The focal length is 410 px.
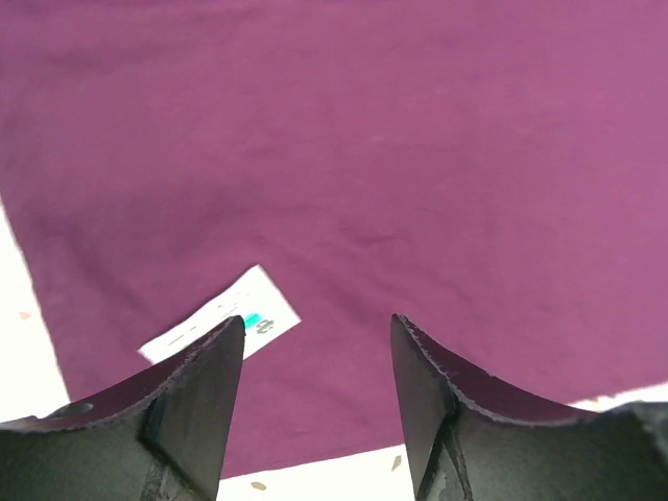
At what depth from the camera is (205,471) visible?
10.1cm

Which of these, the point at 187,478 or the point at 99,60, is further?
the point at 99,60

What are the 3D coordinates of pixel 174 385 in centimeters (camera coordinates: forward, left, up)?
(8.5, 3.5, -2.8)

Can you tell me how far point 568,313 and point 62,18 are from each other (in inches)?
15.00

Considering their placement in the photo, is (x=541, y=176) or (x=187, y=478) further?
(x=541, y=176)

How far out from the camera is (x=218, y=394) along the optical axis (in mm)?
113

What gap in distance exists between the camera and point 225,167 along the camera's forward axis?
249 millimetres

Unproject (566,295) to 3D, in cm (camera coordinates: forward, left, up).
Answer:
(30.6, -17.1, -3.2)

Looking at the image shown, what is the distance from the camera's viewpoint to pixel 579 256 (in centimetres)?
30.0

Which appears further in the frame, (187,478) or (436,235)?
(436,235)

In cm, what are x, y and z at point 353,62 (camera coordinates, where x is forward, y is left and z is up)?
(24.6, -0.8, 11.6)

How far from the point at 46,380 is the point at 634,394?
45.0 cm

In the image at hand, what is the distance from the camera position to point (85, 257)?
0.814 ft

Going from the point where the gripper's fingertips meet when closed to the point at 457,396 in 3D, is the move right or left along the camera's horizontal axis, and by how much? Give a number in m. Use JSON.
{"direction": "right", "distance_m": 0.031}

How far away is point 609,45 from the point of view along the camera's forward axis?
10.48 inches

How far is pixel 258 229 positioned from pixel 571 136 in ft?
0.728

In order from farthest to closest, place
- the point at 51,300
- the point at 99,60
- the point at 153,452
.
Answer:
the point at 51,300 > the point at 99,60 > the point at 153,452

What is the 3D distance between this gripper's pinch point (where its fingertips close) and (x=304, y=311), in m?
0.131

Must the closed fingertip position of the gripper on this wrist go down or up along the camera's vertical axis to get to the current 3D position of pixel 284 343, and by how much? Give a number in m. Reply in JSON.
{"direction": "down", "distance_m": 0.038}

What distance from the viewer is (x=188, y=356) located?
10.3 cm

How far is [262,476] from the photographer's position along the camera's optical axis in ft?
1.007

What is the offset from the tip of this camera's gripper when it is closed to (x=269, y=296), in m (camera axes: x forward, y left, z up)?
(0.122, 0.039, -0.004)

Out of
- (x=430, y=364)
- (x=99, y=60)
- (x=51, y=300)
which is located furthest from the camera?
(x=51, y=300)

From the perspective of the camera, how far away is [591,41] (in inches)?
10.39

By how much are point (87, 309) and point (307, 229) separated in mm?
148

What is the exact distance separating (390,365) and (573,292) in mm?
150

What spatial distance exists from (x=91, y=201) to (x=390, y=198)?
185 millimetres
